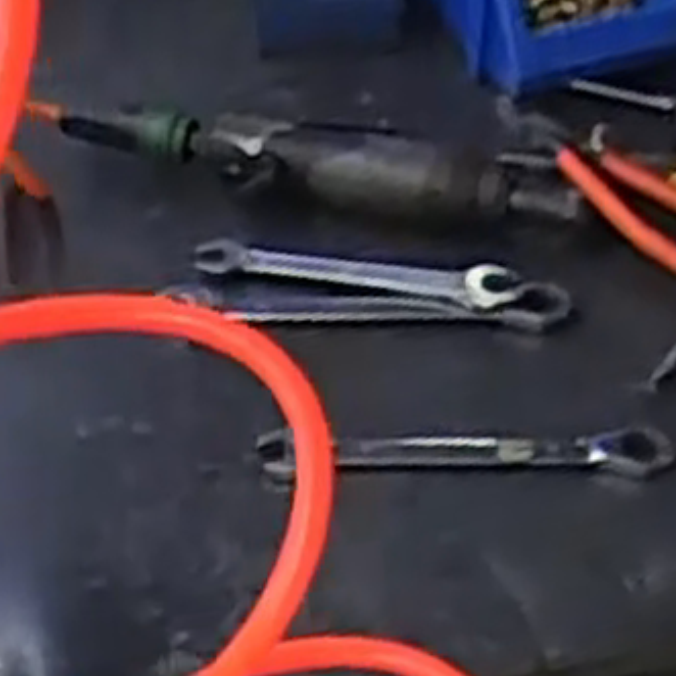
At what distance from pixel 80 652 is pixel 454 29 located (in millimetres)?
495

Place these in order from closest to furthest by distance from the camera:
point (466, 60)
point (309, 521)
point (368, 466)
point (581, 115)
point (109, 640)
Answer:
point (309, 521) < point (109, 640) < point (368, 466) < point (581, 115) < point (466, 60)

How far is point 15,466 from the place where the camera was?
0.668 metres

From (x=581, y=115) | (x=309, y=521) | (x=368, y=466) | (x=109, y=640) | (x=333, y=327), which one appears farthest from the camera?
(x=581, y=115)

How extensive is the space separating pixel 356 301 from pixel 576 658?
0.767 ft

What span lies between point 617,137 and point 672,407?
0.584 feet

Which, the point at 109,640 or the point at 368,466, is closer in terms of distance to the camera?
the point at 109,640

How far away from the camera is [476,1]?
2.947 feet

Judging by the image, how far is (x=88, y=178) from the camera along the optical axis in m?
0.831

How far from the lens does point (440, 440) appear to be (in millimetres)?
681

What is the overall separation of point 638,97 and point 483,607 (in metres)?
0.352

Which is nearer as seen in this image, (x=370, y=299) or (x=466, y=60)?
(x=370, y=299)

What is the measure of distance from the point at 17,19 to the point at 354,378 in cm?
45.5

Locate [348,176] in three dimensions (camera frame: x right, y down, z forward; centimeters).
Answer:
(0.5, -8.0, 79.9)

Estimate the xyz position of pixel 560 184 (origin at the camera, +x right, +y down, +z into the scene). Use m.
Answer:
(0.109, -0.074, 0.792)

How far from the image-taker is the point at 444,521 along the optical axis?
25.68 inches

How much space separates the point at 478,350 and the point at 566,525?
12.6 centimetres

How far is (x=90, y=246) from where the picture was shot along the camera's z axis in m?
0.814

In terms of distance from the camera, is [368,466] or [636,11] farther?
[636,11]

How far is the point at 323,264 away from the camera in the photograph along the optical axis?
2.556 feet

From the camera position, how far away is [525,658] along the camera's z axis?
1.944 ft

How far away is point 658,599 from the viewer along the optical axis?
616 mm

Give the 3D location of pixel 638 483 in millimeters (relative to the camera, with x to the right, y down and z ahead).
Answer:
(126, 61, 662)
